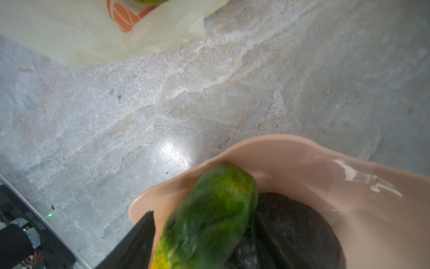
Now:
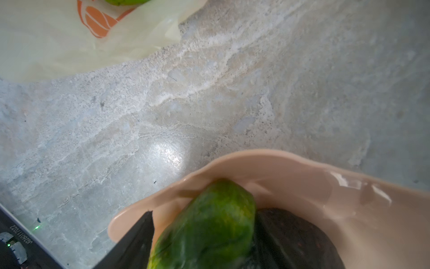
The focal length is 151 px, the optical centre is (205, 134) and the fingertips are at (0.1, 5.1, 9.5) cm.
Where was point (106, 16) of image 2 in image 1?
[129, 12]
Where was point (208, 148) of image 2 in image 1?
[220, 141]
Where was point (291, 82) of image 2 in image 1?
[304, 78]
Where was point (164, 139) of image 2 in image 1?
[178, 131]
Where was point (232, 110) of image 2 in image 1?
[245, 104]
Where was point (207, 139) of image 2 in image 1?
[219, 131]
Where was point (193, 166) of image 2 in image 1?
[204, 157]
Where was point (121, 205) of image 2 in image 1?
[133, 194]
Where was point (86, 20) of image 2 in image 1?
[114, 15]
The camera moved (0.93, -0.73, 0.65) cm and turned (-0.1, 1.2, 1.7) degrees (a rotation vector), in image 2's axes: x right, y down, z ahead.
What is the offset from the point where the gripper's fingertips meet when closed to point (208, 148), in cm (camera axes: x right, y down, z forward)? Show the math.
Same point in image 1: (220, 141)
Lens distortion: small
Corrected for the turn = (220, 141) rotated by (0.1, -1.2, -1.7) degrees = (217, 140)
Shift in x = 217 − 208 = 9 px, too small to triangulate
Depth ≈ 14.6 cm
Right of the camera = (x − centre x) × depth / focal length = (208 − 205) × 14.6 / 151 = 0.3 cm
Down from the camera = (y − centre y) × depth / focal length = (148 − 134) × 14.6 / 151 = 1.4 cm
Offset = (right, down, depth) − fingertips = (0.3, 1.4, 14.6) − (0.1, 5.1, 9.5) = (0.2, -3.7, 5.1) cm
Would the fingertips close on that exact spot? no
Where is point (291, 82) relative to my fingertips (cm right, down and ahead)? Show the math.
Same point in image 1: (304, 78)
Lens distortion: small
Corrected for the turn = (304, 78) rotated by (0.1, -1.2, -1.7) degrees = (298, 76)
Shift in x = 298 − 291 = 7 px, too small to triangulate
Depth ≈ 11.8 cm
Right of the camera ≈ 6.7 cm
Down from the camera ≈ -3.8 cm
Offset = (right, down, depth) − fingertips = (6.7, -3.8, 11.8) − (0.1, 5.1, 9.5) = (6.6, -8.9, 2.3) cm
Would the fingertips close on that exact spot? no
